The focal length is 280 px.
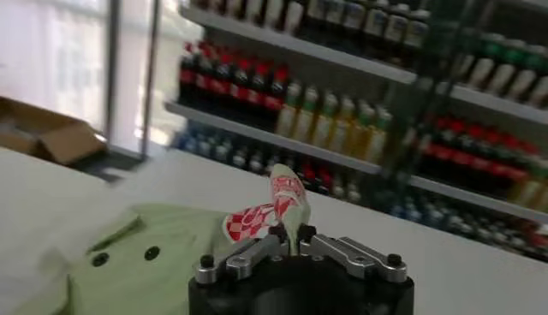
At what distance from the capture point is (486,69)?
3.302 ft

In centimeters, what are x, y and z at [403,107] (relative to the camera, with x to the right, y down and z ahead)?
(48.9, -20.6, 106.2)

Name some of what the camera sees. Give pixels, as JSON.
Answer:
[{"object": "shirt", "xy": [163, 266]}, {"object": "logo", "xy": [265, 210]}]

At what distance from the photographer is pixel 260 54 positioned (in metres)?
1.31

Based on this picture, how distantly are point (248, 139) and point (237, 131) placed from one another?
0.725 ft

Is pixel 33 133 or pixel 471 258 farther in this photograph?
pixel 33 133

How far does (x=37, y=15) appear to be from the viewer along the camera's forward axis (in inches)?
67.80

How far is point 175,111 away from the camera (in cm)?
114.2

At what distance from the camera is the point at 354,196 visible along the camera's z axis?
118.6cm

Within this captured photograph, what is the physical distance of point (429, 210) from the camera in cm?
120.4

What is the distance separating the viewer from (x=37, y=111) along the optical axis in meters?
1.89

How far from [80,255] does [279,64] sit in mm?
1040

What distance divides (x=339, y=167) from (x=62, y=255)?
118.6 centimetres

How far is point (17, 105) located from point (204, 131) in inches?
59.09

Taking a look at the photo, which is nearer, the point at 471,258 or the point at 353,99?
the point at 471,258

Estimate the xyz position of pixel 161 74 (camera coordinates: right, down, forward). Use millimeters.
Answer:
(-643, -497, 1606)

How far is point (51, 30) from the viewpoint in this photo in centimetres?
174.3

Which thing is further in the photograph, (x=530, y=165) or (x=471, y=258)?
(x=530, y=165)
